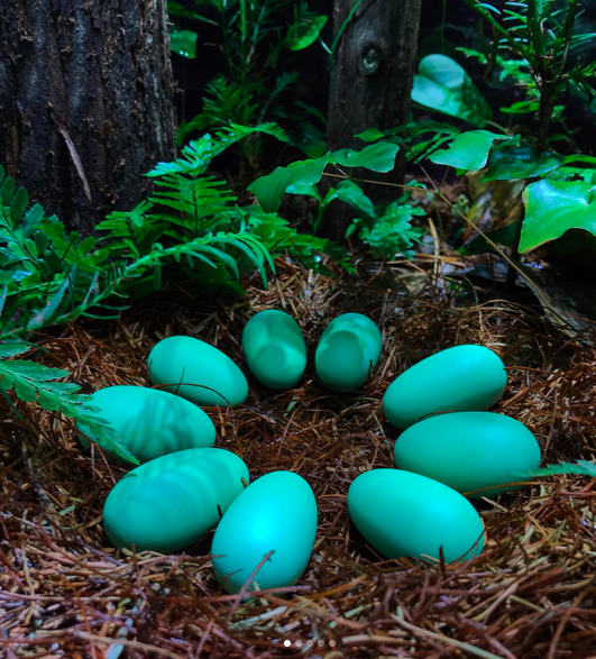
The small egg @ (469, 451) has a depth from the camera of 70.2 cm.
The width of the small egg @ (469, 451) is 7.4 cm.
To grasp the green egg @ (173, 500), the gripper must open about 8.0 cm.
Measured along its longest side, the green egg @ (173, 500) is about 13.3 cm.
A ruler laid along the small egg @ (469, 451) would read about 13.4 cm.
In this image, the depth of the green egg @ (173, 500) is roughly 65.4 cm.
